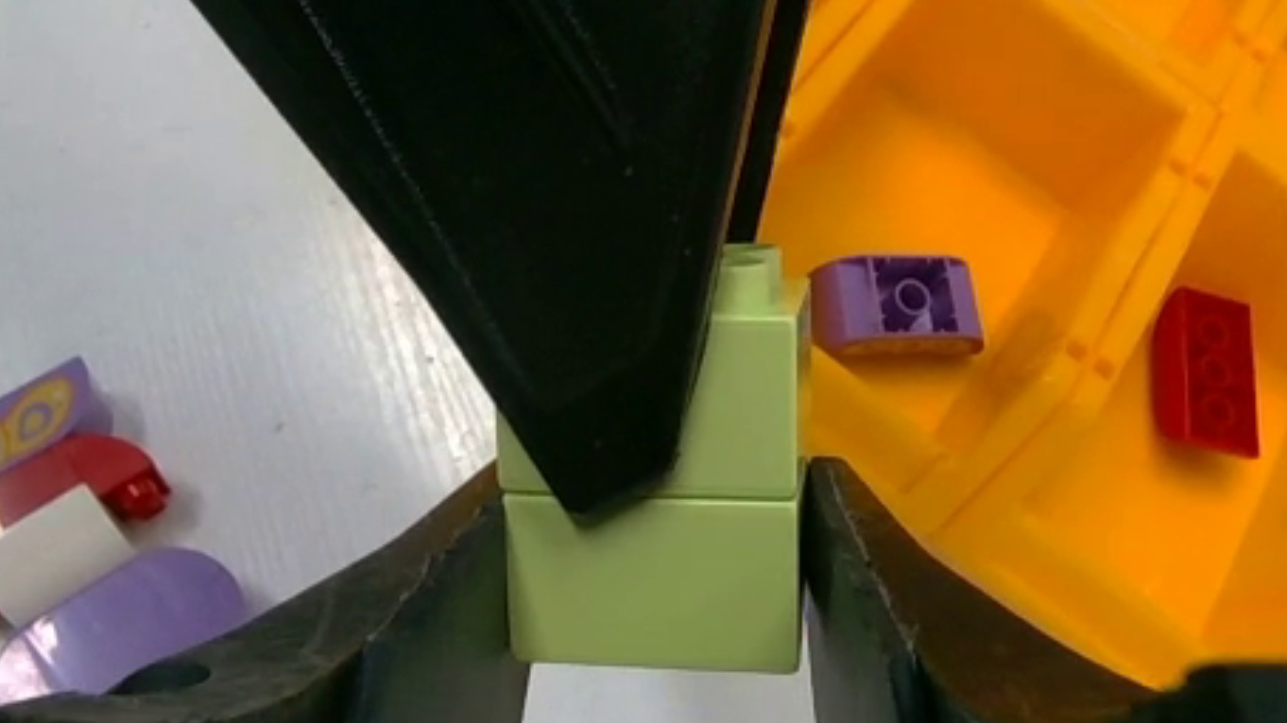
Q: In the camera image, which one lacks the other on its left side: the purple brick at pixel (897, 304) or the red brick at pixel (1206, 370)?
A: the purple brick
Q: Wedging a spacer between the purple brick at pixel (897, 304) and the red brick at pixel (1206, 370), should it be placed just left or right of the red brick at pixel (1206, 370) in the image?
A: left
